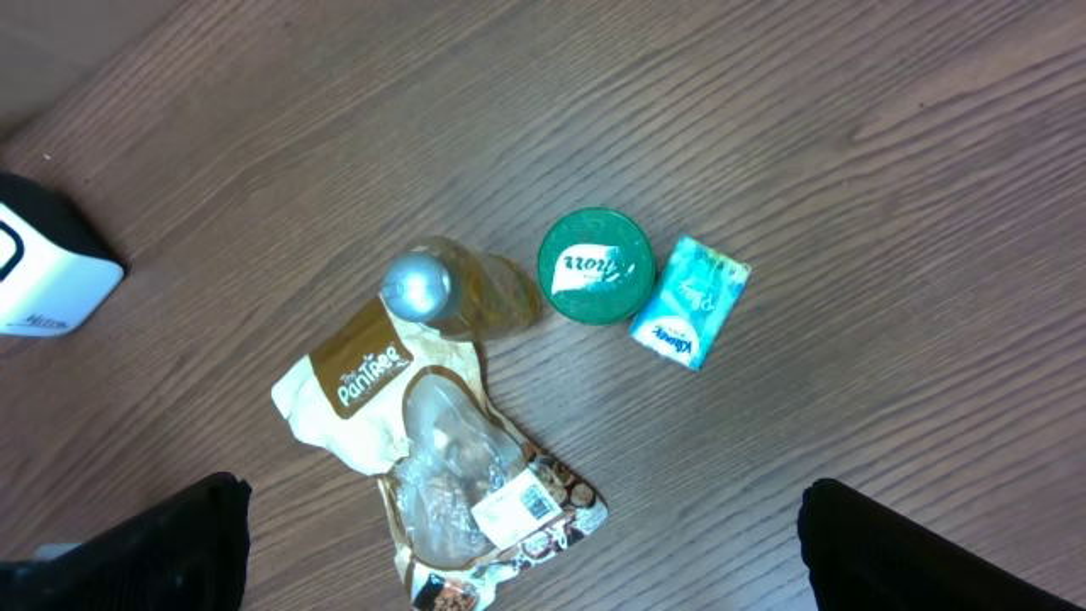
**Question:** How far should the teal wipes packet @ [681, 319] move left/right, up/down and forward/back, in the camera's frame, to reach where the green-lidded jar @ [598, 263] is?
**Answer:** Left 5.9 cm, then up 3.2 cm, then back 5.2 cm.

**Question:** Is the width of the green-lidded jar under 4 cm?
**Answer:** No.

